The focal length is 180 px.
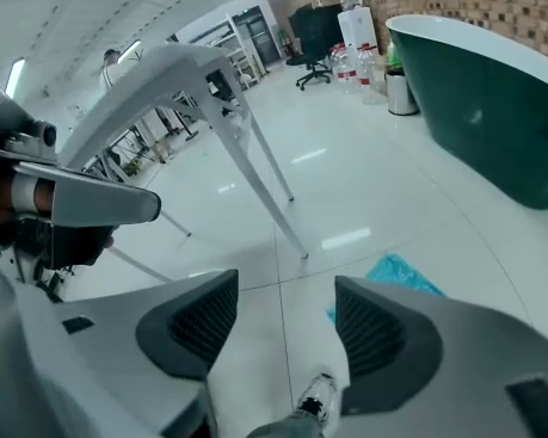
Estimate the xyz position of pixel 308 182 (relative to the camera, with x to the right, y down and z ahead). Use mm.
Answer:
(188, -199, 941)

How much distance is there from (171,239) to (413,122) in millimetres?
1794

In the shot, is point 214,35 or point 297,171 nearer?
point 297,171

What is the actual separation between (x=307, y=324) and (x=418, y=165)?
848 millimetres

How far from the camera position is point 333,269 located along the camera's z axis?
0.627 metres

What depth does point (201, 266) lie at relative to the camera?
0.892m

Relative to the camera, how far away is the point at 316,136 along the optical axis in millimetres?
1177

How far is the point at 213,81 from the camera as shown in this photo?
1.832 metres

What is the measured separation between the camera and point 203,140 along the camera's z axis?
2.305 metres

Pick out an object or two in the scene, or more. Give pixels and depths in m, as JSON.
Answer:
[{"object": "bag", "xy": [406, 273], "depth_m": 0.496}]

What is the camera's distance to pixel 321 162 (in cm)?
98.9

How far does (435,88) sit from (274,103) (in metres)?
2.082

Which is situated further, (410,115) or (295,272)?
(410,115)

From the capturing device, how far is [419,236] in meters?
0.536

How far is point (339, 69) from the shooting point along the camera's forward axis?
1.296m

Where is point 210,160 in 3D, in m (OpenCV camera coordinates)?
(-0.654, -0.580, 1.707)

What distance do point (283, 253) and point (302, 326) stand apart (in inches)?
11.49

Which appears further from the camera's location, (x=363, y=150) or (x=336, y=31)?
(x=336, y=31)
